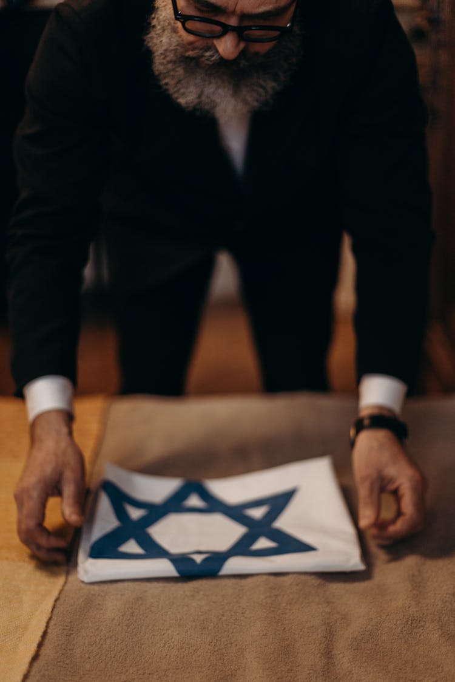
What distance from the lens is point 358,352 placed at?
95 centimetres

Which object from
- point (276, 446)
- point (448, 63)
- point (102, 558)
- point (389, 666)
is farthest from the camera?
point (448, 63)

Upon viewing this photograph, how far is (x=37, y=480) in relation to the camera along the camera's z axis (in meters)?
0.75

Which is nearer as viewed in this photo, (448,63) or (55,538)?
(55,538)

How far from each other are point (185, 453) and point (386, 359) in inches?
12.9

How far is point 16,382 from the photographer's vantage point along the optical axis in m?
0.86

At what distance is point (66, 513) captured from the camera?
29.2 inches

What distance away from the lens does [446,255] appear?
1.78 metres

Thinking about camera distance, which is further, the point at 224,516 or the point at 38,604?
the point at 224,516

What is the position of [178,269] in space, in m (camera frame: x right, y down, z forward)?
(-0.08, -0.12, 1.15)

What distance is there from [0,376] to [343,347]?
1208 mm

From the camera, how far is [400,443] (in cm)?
83

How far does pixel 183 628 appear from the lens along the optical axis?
666mm

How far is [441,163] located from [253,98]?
0.96 m

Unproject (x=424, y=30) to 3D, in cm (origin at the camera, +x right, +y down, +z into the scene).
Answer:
(44, -69, 148)

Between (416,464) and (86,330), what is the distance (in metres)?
1.97

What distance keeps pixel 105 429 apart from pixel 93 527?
10.8 inches

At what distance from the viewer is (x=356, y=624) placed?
67 cm

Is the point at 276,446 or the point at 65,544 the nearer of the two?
the point at 65,544

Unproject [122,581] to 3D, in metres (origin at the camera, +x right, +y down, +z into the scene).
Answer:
(-0.12, 0.26, 0.73)

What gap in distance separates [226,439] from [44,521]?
317 mm

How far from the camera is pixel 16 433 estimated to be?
1039 mm

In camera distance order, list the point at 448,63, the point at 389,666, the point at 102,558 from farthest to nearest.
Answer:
the point at 448,63 > the point at 102,558 > the point at 389,666
